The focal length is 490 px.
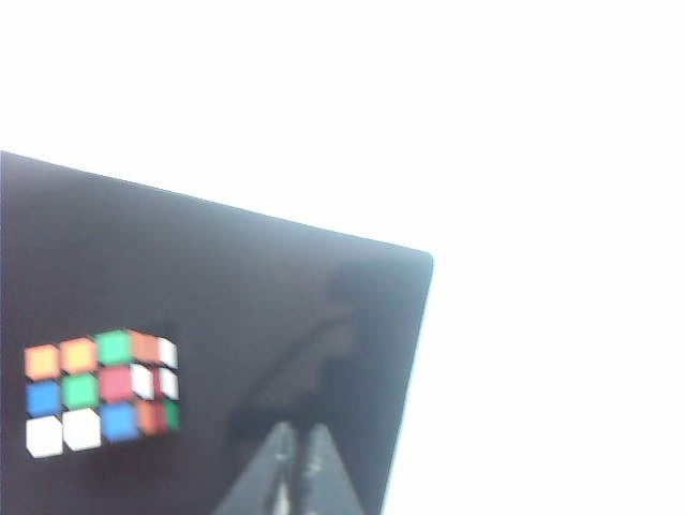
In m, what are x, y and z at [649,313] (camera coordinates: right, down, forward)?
(0.194, 0.037, 0.318)

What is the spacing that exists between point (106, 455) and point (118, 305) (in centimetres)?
9.4

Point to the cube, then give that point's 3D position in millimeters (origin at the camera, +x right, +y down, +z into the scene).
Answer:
(102, 392), at (-130, 72, 258)

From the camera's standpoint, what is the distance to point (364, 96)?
1.188 feet

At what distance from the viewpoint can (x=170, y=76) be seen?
0.371 m

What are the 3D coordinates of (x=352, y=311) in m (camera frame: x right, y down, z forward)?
(0.002, 0.037, 0.322)

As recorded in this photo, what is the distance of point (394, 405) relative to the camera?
307 mm

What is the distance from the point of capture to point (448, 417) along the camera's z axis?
12.07 inches

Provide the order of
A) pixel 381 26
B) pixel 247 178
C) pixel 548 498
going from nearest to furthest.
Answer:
pixel 548 498, pixel 247 178, pixel 381 26

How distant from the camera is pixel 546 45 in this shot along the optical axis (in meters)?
0.368

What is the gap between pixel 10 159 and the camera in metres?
0.356

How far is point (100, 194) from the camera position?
1.141 ft

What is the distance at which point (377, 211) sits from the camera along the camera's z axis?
1.116 ft

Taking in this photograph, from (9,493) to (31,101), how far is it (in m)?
0.275

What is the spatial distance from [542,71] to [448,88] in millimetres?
71

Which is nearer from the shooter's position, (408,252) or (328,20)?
(408,252)

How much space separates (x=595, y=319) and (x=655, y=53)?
0.209 meters

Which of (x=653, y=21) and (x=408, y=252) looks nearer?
(x=408, y=252)
